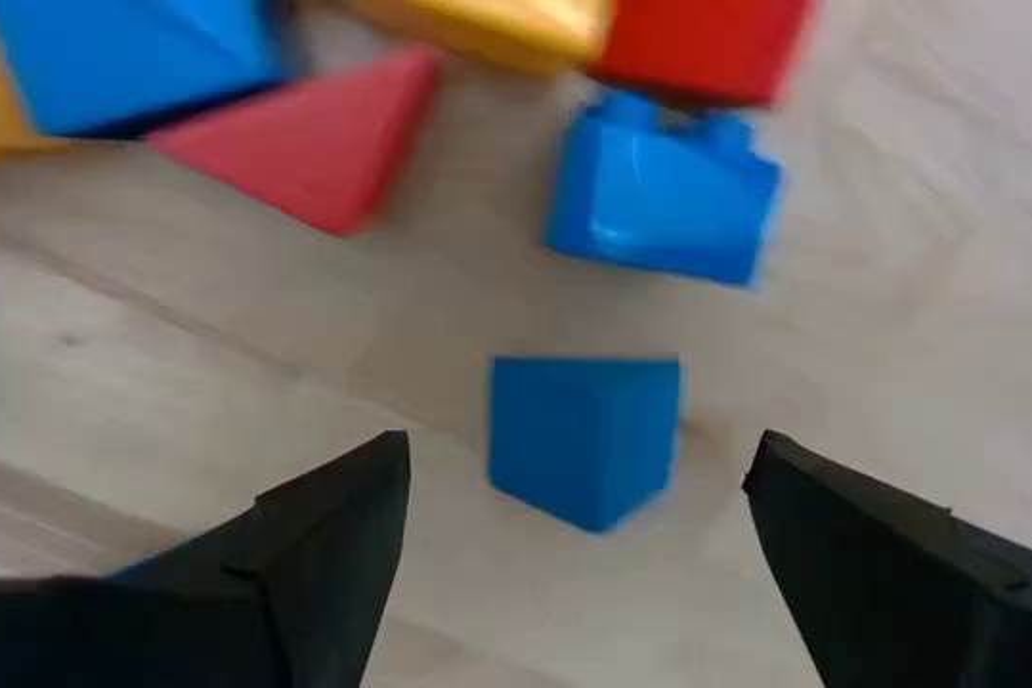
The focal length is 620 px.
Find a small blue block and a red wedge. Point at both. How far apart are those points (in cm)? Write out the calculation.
Small blue block: at (581, 438), depth: about 12.7 cm
Red wedge: at (306, 140), depth: about 9.3 cm
Difference in the image plane: about 6.7 cm
Depth difference = 12.7 - 9.3 = 3.4 cm
Total distance = sqrt(difference in the image plane^2 + depth difference^2) = sqrt(6.7^2 + 3.4^2) = 7.5 cm
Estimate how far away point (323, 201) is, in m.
0.10
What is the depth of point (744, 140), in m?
0.10
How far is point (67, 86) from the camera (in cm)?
8.8
